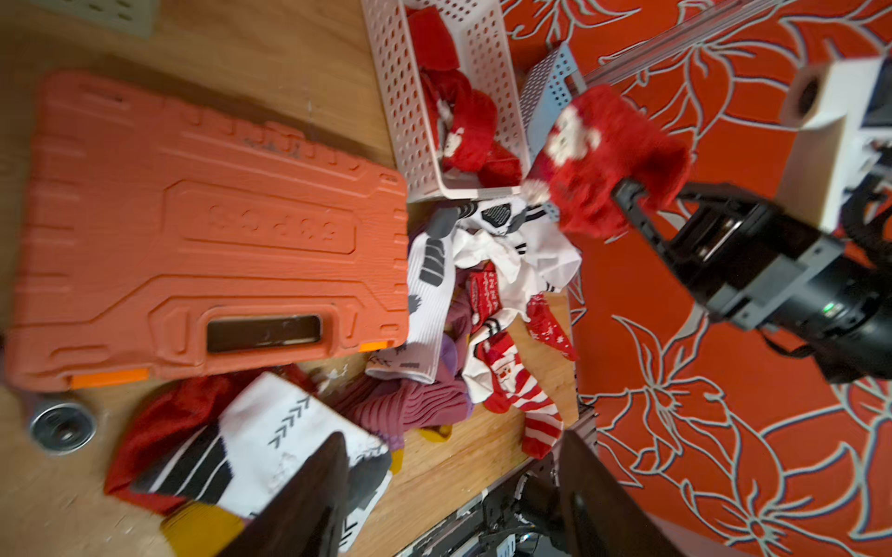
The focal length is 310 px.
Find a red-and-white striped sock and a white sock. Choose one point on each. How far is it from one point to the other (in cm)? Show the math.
Red-and-white striped sock: at (518, 391), depth: about 49.5 cm
White sock: at (410, 360), depth: about 36.5 cm
Offset across the image: about 17.4 cm
Depth offset = 49.5 - 36.5 = 13.0 cm
Straight-line distance = sqrt(offset across the image^2 + depth offset^2) = sqrt(17.4^2 + 13.0^2) = 21.7 cm
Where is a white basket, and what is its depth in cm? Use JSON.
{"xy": [472, 18], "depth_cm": 50.5}
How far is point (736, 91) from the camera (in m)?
0.577
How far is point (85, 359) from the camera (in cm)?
18.5
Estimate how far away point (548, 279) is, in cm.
61.7
